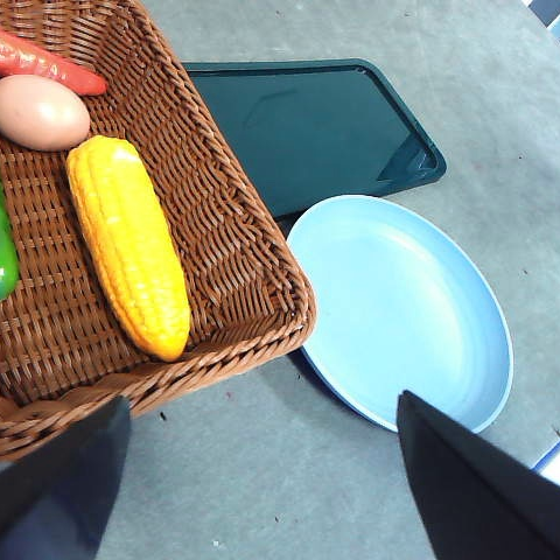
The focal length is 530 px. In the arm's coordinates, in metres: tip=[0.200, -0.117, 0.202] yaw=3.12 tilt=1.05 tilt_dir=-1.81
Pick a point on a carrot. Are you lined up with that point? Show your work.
Carrot: pixel (0, 47)
Going straight down, the gripper lands at: (132, 557)
Error right in the picture: about -0.132 m
Error up in the picture: about 0.256 m
Picture right, in the arm's axes = (cos(yaw), sin(yaw)) = (cos(3.12), sin(3.12)) = (-1.000, 0.022)
Picture up, in the arm's axes = (-sin(yaw), cos(yaw)) = (-0.022, -1.000)
Move = error right * picture right + error up * picture up = -0.132 * (-1.000, 0.022) + 0.256 * (-0.022, -1.000) = (0.126, -0.259) m
New position = tip + move = (0.200, -0.117) + (0.126, -0.259) = (0.326, -0.376) m
Distance to move = sqrt(0.126^2 + (-0.259)^2) = 0.288 m
Lined up (within 0.02 m)? 0.288 >= 0.02, so no
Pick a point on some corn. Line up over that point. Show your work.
Corn: pixel (128, 245)
Going straight down, the gripper lands at: (132, 557)
Error right in the picture: about -0.034 m
Error up in the picture: about 0.136 m
Picture right, in the arm's axes = (cos(yaw), sin(yaw)) = (cos(3.12), sin(3.12)) = (-1.000, 0.022)
Picture up, in the arm's axes = (-sin(yaw), cos(yaw)) = (-0.022, -1.000)
Move = error right * picture right + error up * picture up = -0.034 * (-1.000, 0.022) + 0.136 * (-0.022, -1.000) = (0.031, -0.137) m
New position = tip + move = (0.200, -0.117) + (0.031, -0.137) = (0.231, -0.254) m
Distance to move = sqrt(0.031^2 + (-0.137)^2) = 0.140 m
Lined up to begin with (within 0.02 m)? 0.140 >= 0.02, so no
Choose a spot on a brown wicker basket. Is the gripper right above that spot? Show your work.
Brown wicker basket: pixel (233, 200)
Going straight down, the gripper lands at: (132, 557)
Error right in the picture: about 0.023 m
Error up in the picture: about 0.194 m
Picture right, in the arm's axes = (cos(yaw), sin(yaw)) = (cos(3.12), sin(3.12)) = (-1.000, 0.022)
Picture up, in the arm's axes = (-sin(yaw), cos(yaw)) = (-0.022, -1.000)
Move = error right * picture right + error up * picture up = 0.023 * (-1.000, 0.022) + 0.194 * (-0.022, -1.000) = (-0.027, -0.193) m
New position = tip + move = (0.200, -0.117) + (-0.027, -0.193) = (0.173, -0.310) m
Distance to move = sqrt((-0.027)^2 + (-0.193)^2) = 0.195 m
Lined up (within 0.02 m)? 0.195 >= 0.02, so no
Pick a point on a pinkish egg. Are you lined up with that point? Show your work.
Pinkish egg: pixel (36, 112)
Going straight down, the gripper lands at: (132, 557)
Error right in the picture: about -0.101 m
Error up in the picture: about 0.219 m
Picture right, in the arm's axes = (cos(yaw), sin(yaw)) = (cos(3.12), sin(3.12)) = (-1.000, 0.022)
Picture up, in the arm's axes = (-sin(yaw), cos(yaw)) = (-0.022, -1.000)
Move = error right * picture right + error up * picture up = -0.101 * (-1.000, 0.022) + 0.219 * (-0.022, -1.000) = (0.096, -0.221) m
New position = tip + move = (0.200, -0.117) + (0.096, -0.221) = (0.296, -0.338) m
Distance to move = sqrt(0.096^2 + (-0.221)^2) = 0.241 m
Lined up (within 0.02 m)? 0.241 >= 0.02, so no
